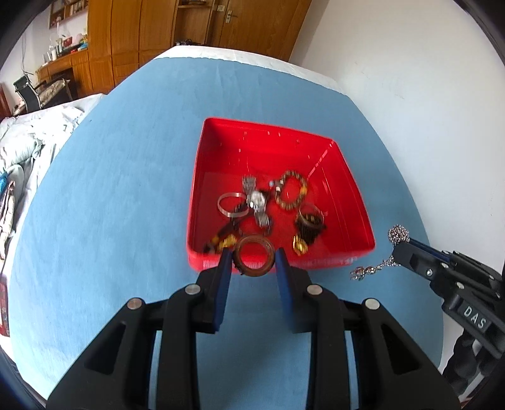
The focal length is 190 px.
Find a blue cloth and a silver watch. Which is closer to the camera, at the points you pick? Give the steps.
Blue cloth: at (102, 238), depth ≈ 21.1 cm
Silver watch: at (256, 200), depth ≈ 28.5 cm
Depths: 21.1 < 28.5
Closer: blue cloth
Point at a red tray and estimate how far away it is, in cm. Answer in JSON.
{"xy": [234, 150], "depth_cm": 35.5}
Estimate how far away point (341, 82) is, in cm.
93.5
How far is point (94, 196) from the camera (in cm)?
23.7
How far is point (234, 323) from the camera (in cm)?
20.4
